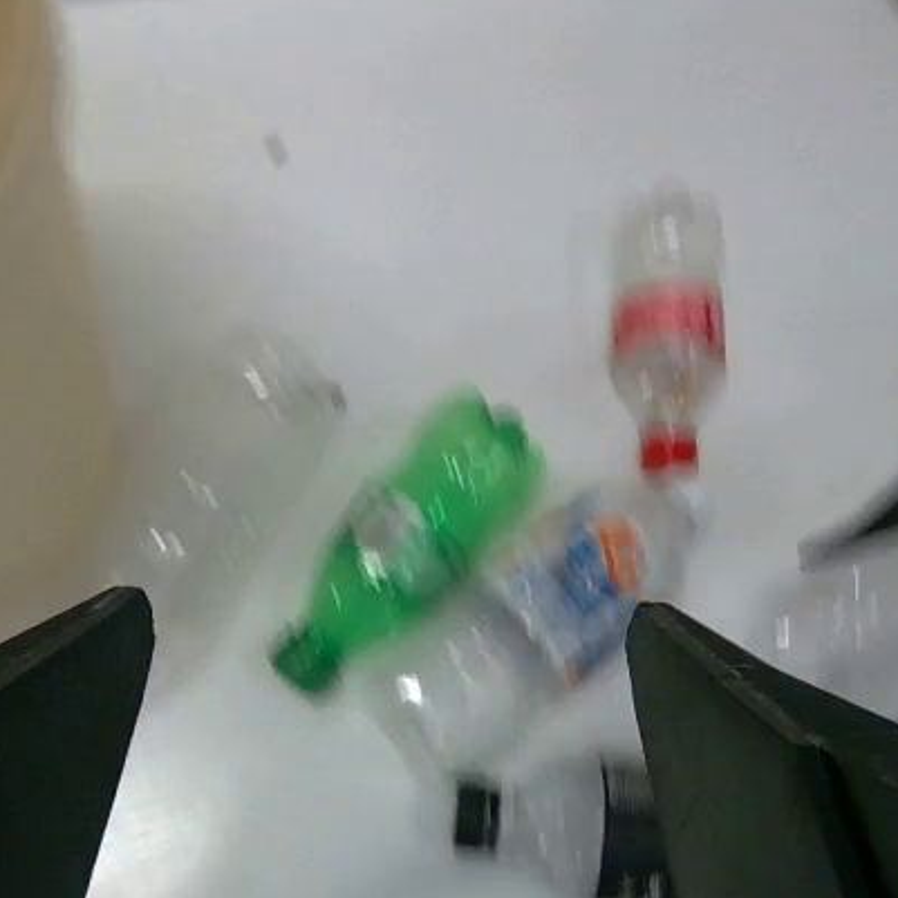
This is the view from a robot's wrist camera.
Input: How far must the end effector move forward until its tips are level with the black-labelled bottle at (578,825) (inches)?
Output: 2.3 inches
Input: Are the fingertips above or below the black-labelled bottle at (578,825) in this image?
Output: above
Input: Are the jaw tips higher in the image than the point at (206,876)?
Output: yes
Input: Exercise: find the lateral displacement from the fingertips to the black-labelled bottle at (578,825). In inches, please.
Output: 2.9 inches to the right
